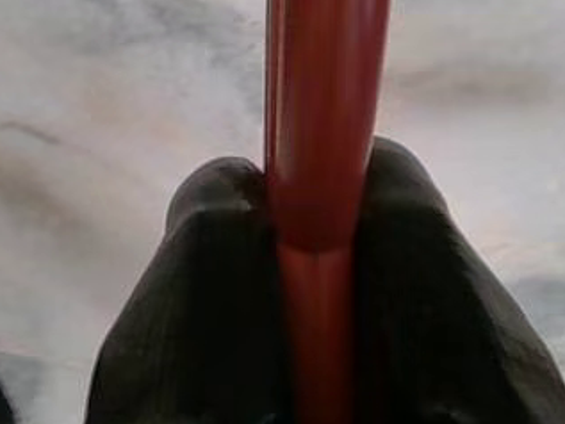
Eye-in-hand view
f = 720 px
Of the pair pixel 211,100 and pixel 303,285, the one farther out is pixel 211,100.
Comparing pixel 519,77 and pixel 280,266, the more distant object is pixel 519,77.
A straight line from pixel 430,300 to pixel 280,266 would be 1.4 centimetres long.
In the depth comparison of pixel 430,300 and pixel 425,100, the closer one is pixel 430,300.
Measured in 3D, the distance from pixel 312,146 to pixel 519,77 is 64.2 centimetres.
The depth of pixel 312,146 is 6.6 centimetres.
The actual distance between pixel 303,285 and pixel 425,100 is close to 61.2 centimetres.
